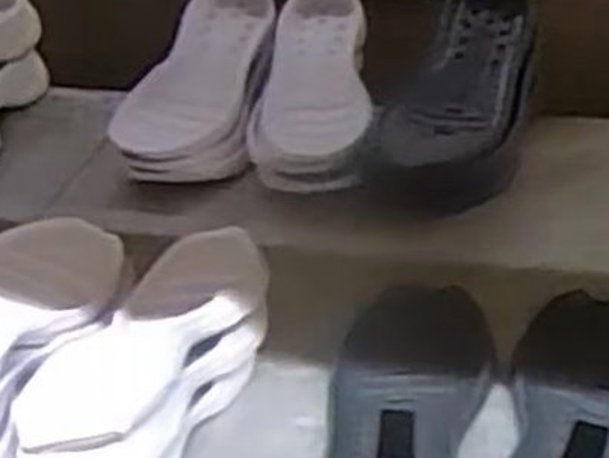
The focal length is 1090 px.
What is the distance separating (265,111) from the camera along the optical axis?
3.447 feet

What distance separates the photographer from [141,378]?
63.7cm

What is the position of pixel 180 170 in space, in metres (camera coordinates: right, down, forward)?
(-0.114, -0.054, 1.005)

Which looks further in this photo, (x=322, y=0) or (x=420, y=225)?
(x=322, y=0)

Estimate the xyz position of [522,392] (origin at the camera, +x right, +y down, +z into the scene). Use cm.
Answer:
(14.6, 10.9, 72.9)

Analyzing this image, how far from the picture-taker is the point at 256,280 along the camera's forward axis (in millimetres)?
762

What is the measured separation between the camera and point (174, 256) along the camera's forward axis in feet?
2.636

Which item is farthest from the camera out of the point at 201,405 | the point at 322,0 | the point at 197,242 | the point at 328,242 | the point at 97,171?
the point at 322,0

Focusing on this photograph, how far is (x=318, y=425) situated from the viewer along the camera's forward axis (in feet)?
2.374

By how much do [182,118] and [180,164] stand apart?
59 millimetres

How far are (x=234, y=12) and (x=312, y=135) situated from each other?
0.732 ft

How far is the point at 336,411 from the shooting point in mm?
728

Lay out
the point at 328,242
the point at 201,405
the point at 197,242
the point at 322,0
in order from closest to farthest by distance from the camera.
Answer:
1. the point at 201,405
2. the point at 197,242
3. the point at 328,242
4. the point at 322,0

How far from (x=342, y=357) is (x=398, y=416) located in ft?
0.223

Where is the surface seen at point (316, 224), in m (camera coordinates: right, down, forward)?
(0.010, -0.004, 0.946)

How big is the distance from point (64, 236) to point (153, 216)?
152 mm

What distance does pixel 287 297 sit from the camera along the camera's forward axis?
87.9cm

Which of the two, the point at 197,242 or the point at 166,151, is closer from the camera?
the point at 197,242

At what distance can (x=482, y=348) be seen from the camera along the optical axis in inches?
29.76

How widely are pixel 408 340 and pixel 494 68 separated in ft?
1.252

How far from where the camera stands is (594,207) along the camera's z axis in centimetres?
94.8

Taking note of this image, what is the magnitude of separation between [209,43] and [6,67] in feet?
0.697
